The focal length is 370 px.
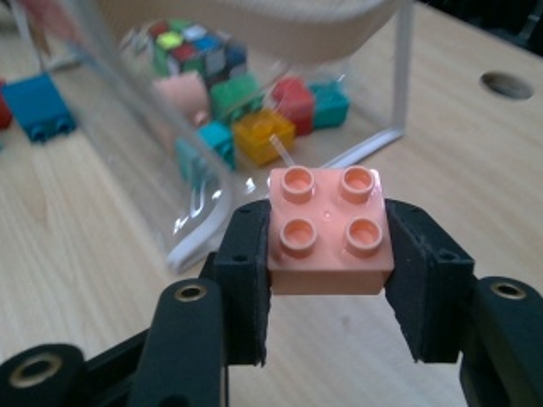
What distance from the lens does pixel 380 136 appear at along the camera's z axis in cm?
27.9

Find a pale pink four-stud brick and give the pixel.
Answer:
(328,229)

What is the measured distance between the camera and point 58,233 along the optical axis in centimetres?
22.3

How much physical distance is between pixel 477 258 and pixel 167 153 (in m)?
0.218

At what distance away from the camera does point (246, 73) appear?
0.930 feet

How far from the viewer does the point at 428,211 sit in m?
0.241

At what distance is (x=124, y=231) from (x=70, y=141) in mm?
97

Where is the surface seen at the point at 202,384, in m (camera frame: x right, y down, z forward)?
(-0.009, 0.023, 0.048)

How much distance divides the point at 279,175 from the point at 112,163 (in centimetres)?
18.5

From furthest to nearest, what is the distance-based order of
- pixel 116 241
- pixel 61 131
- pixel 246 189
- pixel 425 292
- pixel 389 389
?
pixel 61 131 > pixel 246 189 > pixel 116 241 > pixel 389 389 > pixel 425 292

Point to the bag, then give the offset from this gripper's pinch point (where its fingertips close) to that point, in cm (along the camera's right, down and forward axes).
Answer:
(182, 182), offset (-7.5, -2.1, 14.0)

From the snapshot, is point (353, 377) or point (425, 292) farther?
point (353, 377)

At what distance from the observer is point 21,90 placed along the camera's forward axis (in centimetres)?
25.9

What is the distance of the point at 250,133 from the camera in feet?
0.830

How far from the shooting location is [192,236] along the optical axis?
0.664 feet

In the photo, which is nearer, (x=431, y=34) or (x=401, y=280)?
(x=401, y=280)

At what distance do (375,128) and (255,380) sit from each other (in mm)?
210

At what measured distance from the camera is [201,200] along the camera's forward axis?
9.48 inches

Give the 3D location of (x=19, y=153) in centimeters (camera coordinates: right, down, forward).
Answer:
(-17.3, -3.5, 26.5)
